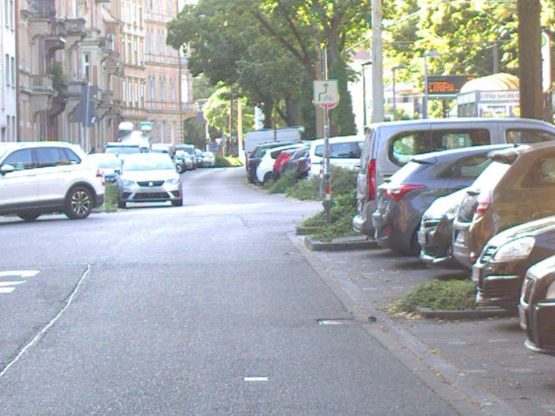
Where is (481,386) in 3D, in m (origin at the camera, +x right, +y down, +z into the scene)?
(1.32, 1.15, 15.37)

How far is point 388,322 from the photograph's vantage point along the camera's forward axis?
2183cm

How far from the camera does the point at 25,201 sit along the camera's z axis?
4675cm

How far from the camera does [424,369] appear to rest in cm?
1672

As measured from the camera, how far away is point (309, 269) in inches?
1172

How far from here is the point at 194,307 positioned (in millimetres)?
23544

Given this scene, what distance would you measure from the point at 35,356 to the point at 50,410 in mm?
4120

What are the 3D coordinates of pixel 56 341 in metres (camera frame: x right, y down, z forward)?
(-1.85, 1.11, 19.66)

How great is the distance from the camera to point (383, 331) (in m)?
20.7

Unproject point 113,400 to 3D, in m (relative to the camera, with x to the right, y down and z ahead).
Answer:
(-1.01, 1.18, 14.54)

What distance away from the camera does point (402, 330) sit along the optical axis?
20987 mm

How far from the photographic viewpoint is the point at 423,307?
888 inches

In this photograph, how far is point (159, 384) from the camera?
1557 cm

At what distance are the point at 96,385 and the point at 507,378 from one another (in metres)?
2.74
